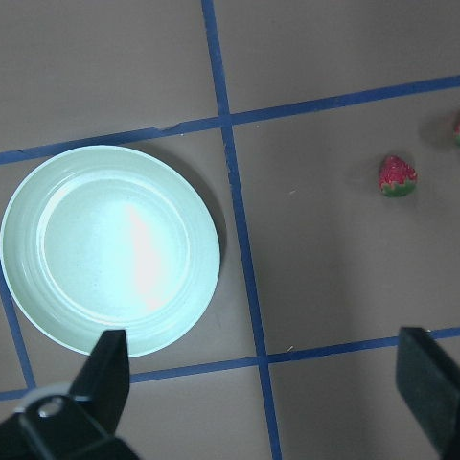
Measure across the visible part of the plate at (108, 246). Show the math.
Physical size ≈ 19.9 cm
Opposite edges: (0, 245), (219, 255)
Size in pixels = √((219 − 0)² + (255 − 245)²) = 219 px
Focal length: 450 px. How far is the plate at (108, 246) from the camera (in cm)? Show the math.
Depth = focal length × physical size / size in pixels = 450 × 19.9 / 219 = 40.9 cm
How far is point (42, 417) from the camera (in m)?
0.095
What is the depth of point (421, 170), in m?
0.408
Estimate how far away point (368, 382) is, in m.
0.456
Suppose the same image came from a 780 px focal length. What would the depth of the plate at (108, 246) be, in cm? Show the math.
Depth = focal length × physical size / size in pixels = 780 × 19.9 / 219 = 70.9 cm
